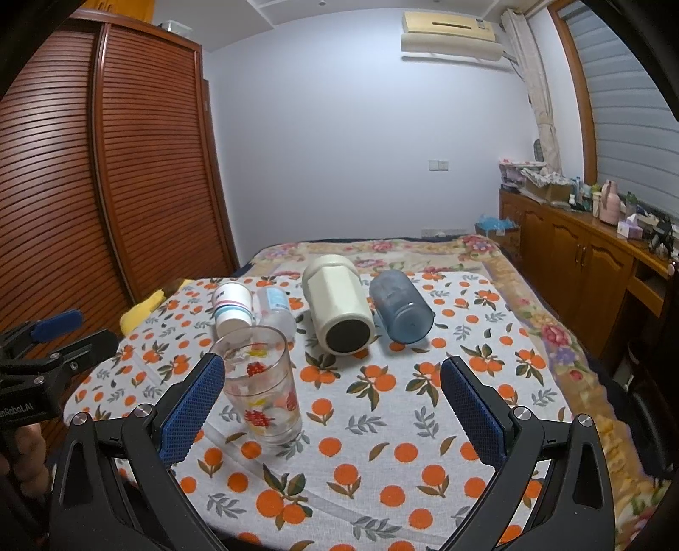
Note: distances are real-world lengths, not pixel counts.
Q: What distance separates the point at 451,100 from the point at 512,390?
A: ~2336 millimetres.
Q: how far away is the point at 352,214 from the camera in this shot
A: ~2251 millimetres.
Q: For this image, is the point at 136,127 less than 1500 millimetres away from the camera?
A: Yep.
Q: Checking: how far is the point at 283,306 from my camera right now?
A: ~353 millimetres.
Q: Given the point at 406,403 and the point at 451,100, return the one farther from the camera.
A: The point at 451,100.
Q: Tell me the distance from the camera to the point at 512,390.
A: ~221 millimetres.
